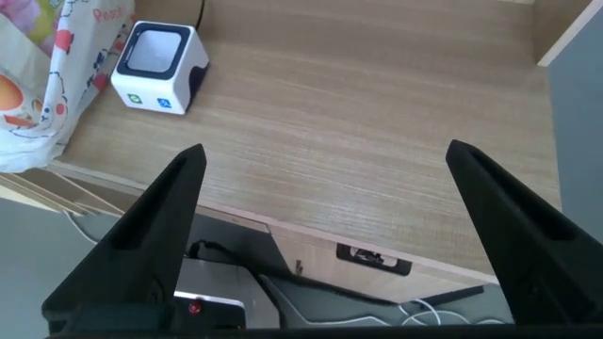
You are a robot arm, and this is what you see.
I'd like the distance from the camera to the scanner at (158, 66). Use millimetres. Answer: 412 millimeters
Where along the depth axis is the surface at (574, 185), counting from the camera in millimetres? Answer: 1157 millimeters
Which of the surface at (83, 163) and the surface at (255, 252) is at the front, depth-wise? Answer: the surface at (83, 163)
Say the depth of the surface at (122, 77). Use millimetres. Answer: 412 millimeters
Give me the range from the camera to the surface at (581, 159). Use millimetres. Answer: 1198 millimeters
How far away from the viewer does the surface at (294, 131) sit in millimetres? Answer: 431 millimeters
